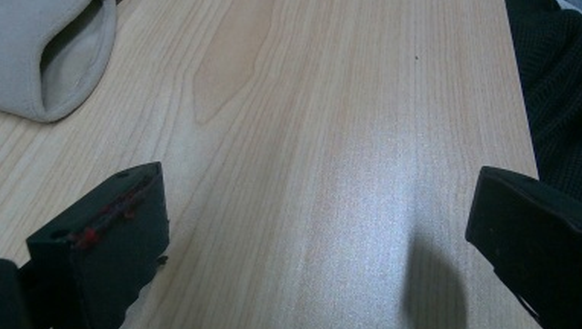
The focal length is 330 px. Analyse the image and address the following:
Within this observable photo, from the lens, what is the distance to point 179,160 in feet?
0.379

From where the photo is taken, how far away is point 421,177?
11.9 centimetres

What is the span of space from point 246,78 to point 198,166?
4.5 cm

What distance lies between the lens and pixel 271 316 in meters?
0.092

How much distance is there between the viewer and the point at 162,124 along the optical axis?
12.3cm

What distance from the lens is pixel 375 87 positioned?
140 millimetres

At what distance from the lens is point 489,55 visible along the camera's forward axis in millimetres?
155

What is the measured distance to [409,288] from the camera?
9.9 centimetres

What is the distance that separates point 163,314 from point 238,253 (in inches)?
1.03

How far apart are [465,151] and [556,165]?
60 mm

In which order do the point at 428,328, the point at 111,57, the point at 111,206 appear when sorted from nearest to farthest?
the point at 111,206
the point at 428,328
the point at 111,57

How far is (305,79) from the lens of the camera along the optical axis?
139mm

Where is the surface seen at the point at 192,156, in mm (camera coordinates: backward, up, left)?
(-117, 3, 35)

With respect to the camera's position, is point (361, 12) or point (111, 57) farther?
point (361, 12)

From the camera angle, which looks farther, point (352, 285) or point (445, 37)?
point (445, 37)

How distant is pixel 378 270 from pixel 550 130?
12.7 centimetres

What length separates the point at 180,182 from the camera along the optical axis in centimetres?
11.1

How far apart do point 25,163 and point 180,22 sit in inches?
3.43

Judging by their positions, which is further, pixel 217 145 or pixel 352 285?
pixel 217 145

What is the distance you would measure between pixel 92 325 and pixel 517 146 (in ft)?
0.484

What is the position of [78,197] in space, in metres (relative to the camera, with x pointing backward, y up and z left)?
(-0.106, -0.011, 0.069)

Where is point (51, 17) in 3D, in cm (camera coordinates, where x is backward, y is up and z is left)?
(-14.0, 6.3, 10.3)

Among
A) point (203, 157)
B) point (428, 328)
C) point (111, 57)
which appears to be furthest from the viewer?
point (111, 57)
